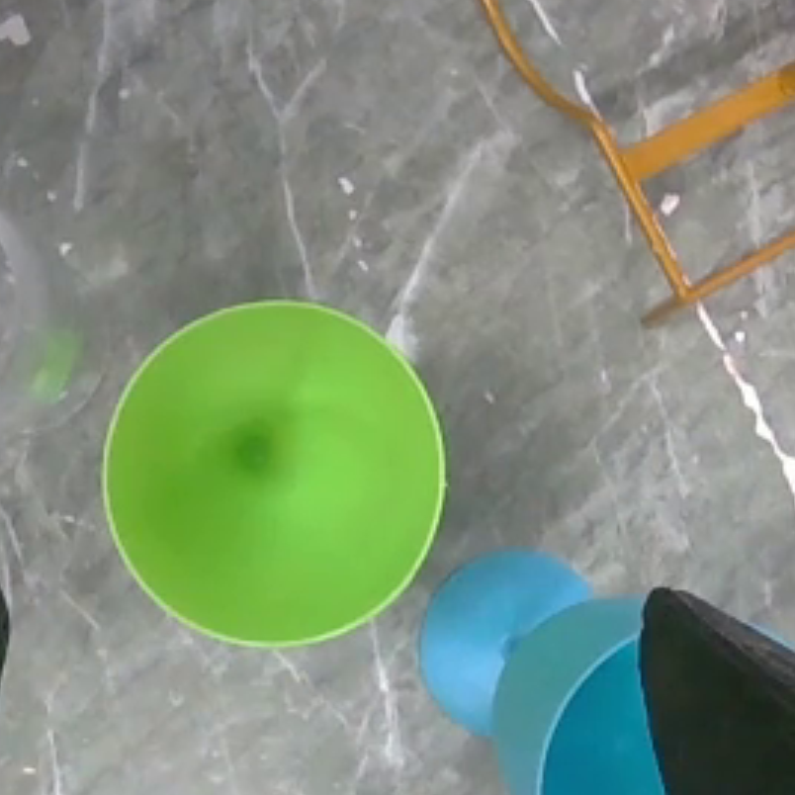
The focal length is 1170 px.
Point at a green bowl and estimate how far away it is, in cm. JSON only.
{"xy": [277, 443], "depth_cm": 39.4}
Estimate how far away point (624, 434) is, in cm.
46.1
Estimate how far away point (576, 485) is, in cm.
46.0
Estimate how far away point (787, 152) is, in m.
0.46
